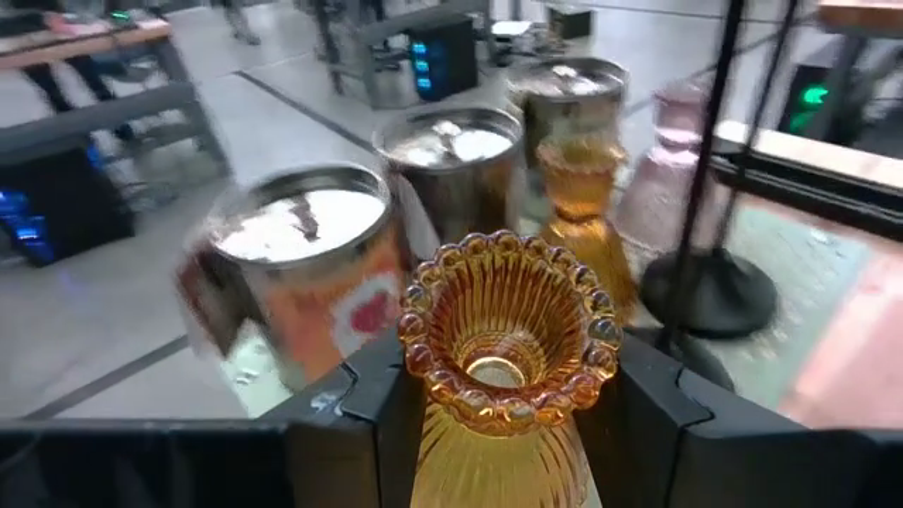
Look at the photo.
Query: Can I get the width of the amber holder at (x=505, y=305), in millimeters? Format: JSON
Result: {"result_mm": 38}
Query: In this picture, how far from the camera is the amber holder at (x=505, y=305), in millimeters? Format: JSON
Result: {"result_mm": 93}
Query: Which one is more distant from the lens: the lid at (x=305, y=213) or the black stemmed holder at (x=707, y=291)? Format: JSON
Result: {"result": "black stemmed holder"}
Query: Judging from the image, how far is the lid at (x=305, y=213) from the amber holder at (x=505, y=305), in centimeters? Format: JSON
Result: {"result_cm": 13.5}
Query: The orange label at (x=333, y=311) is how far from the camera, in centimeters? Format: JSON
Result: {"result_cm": 18.6}
